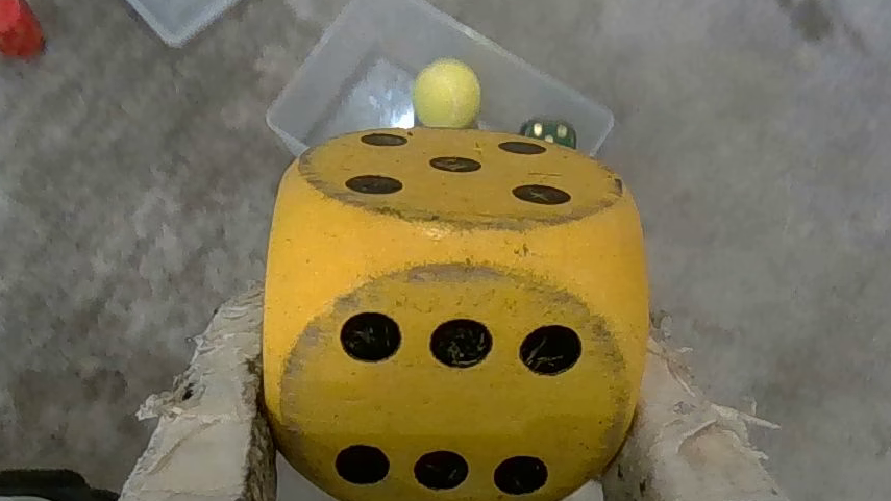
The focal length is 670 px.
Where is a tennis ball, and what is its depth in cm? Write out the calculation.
Location: (444, 95)
Endpoints: (413, 93), (479, 93)
Size in pixels = 479 - 413 = 66 px
True size ≈ 6.3 cm
Distance from the camera = focal length × true size / size in pixels = 670 × 6.3 / 66 = 64.0 cm
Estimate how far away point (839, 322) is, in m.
0.634
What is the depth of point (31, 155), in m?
0.695
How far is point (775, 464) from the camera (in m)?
0.619
